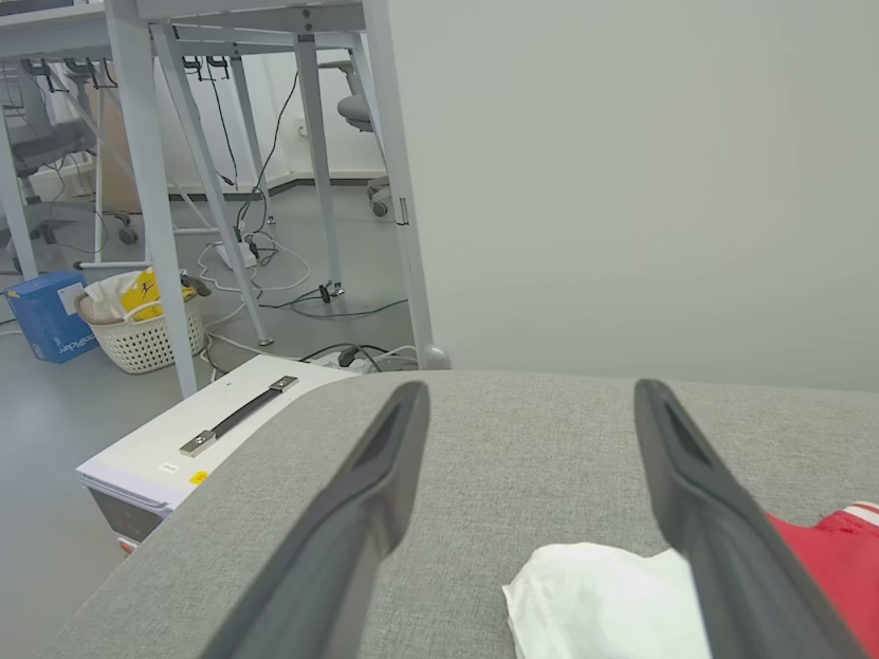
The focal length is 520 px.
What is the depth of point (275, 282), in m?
1.747
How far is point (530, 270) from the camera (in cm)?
65.4
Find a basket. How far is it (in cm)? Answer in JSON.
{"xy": [133, 342], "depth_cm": 120.1}
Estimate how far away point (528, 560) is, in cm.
27.2
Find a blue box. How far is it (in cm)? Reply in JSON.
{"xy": [43, 297], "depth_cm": 123.1}
